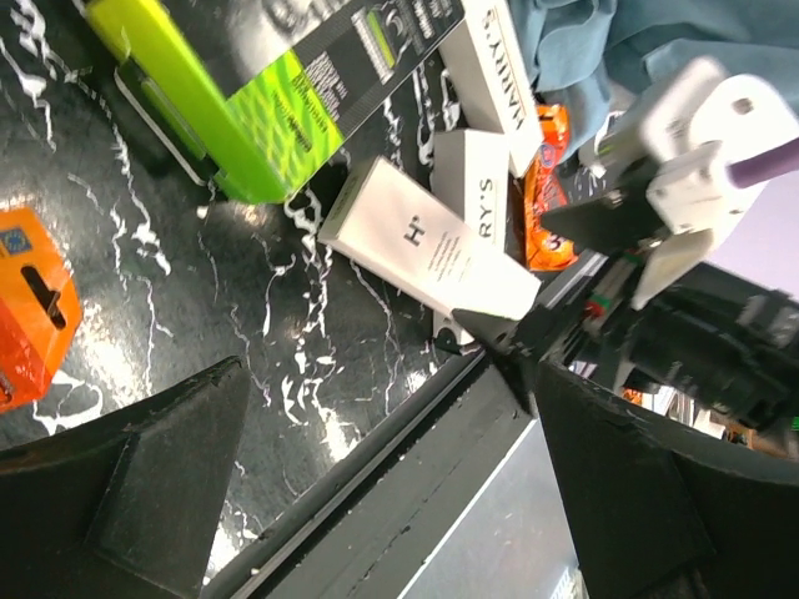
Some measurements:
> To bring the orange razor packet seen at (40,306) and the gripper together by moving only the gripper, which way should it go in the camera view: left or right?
left
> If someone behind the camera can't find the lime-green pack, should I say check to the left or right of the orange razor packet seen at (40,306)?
right
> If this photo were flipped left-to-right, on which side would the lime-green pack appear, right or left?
right
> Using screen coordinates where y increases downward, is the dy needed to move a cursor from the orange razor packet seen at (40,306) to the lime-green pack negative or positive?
negative
